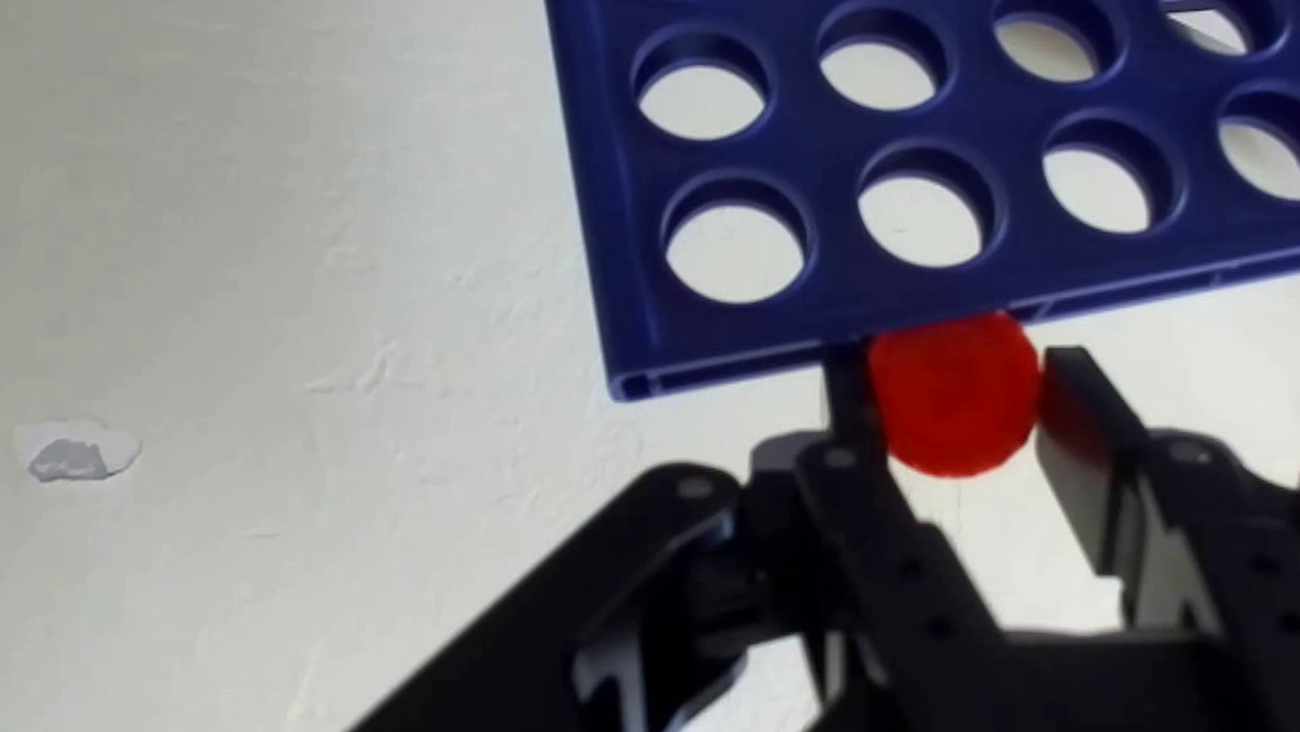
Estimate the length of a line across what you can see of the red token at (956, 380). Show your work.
Actual span ≈ 2.6 cm
Edge pixels: (945, 322), (976, 476)
Span in pixels = √((976 − 945)² + (476 − 322)²) = 157 px
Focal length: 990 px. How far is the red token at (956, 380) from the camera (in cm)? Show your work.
Distance = focal length × actual span ÷ span in pixels = 990 × 2.6 ÷ 157 = 16.4 cm
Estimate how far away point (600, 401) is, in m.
0.30
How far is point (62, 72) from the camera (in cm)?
23.5
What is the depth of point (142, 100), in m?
0.24
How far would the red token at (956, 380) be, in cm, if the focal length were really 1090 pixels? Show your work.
Distance = focal length × actual span ÷ span in pixels = 1090 × 2.6 ÷ 157 = 18.1 cm
